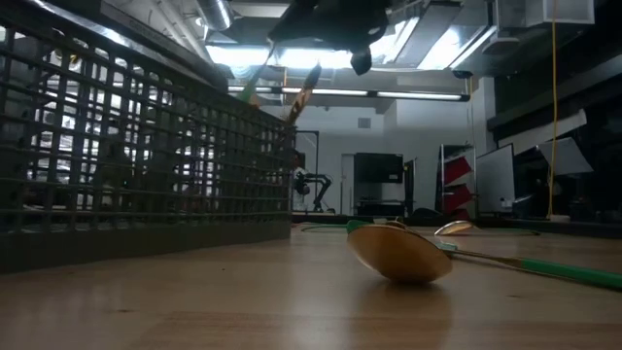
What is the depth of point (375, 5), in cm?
33.2
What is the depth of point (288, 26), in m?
0.378
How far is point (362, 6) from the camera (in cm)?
31.1
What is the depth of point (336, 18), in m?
0.296
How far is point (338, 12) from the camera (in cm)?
28.9
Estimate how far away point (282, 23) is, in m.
0.377
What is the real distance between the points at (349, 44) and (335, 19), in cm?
2.9
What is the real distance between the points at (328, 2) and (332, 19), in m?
0.016
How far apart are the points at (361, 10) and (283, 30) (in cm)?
11.2
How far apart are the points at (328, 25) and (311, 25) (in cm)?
6.9
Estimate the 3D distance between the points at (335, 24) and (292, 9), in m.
0.085
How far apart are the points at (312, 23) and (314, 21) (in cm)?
0.4
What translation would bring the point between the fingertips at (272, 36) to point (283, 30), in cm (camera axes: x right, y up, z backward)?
1.5, 0.0, 1.6
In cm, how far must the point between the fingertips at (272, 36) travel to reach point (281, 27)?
2.3
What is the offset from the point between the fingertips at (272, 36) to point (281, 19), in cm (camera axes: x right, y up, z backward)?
1.3, 1.1, 2.0
